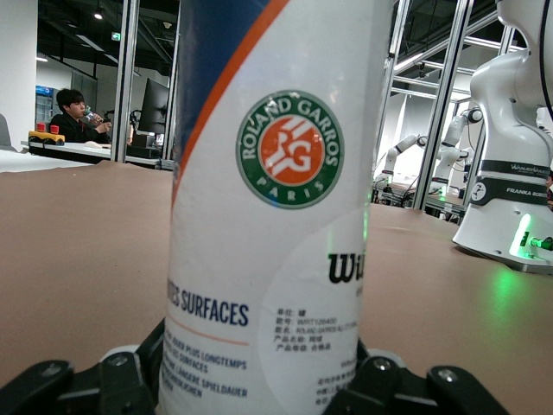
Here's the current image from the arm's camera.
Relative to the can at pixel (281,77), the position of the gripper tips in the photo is lower.
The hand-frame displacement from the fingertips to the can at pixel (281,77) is 0.4 inches right, 4.1 inches up and 2.6 inches back.
